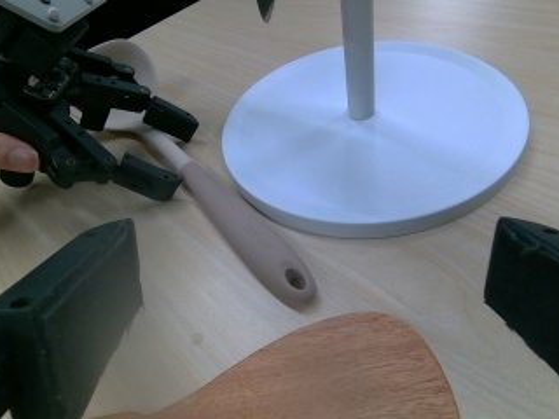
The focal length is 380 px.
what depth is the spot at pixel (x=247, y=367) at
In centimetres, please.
17.1

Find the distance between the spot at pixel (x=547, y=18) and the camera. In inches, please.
13.1

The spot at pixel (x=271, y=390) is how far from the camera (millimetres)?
162

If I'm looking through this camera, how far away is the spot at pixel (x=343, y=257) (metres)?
0.210

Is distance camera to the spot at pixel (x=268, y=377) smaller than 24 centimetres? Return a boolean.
True

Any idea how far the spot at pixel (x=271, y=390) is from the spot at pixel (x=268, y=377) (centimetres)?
0.6

